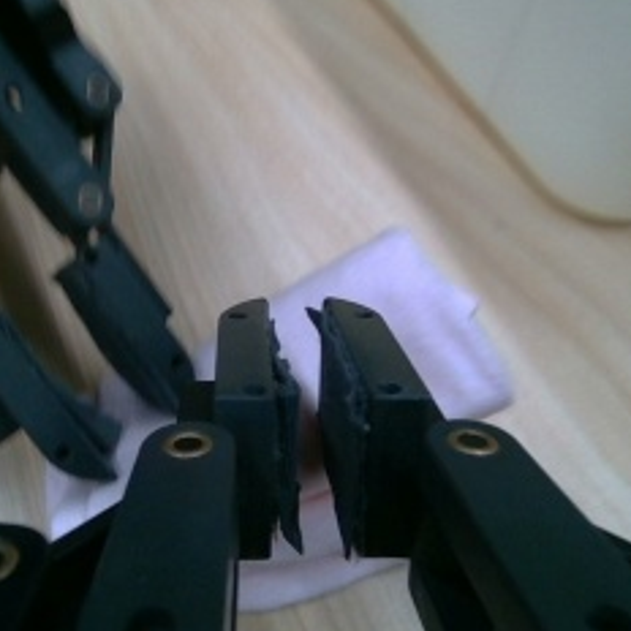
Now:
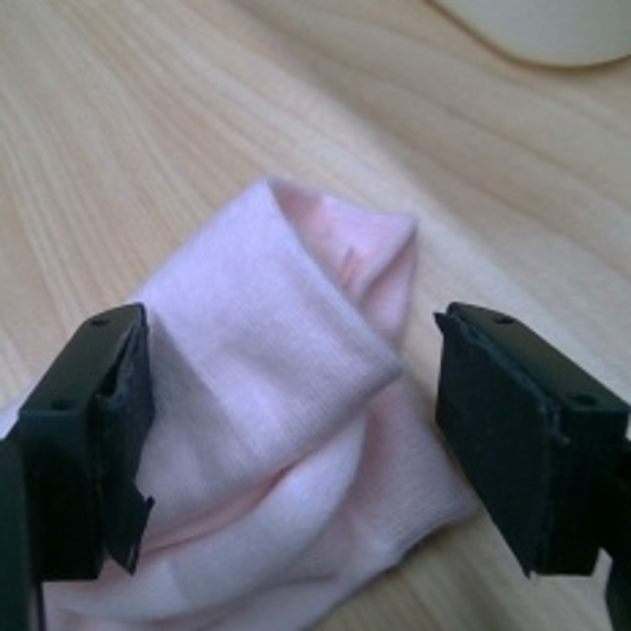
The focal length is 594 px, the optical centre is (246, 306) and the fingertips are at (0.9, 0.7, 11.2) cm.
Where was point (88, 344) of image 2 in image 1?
[241, 336]
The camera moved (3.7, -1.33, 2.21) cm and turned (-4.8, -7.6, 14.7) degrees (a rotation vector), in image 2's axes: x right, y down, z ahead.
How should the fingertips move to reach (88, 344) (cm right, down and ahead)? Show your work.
In image 1: (241, 336)
Lens distortion: small
Corrected for the turn = (241, 336) rotated by (4.8, 7.6, -14.7) degrees = (321, 277)
Shift in x = 321 - 88 = 233 px
Pixels from centre = 321 - 246 = 75 px
Depth = (focal length · move right - pixels from centre · move ahead) / shift = (594 · 3.7 - 75 · 2.21) / 233 = (2197.8 - 165.75) / 233 = 2032.05 / 233 = 8.7 cm
Right of the camera = (x - centre x) · depth / focal length = (88 - 246) · 8.7 / 594 = -2.3 cm
Down from the camera = (y - centre y) · depth / focal length = (344 - 306) · 8.7 / 594 = 0.6 cm
Offset = (right, down, depth) - fingertips = (-2.3, 0.6, 8.7) - (0.9, 0.7, 11.2) = (-3.2, -0.1, -2.5) cm
Between the fingers? maybe
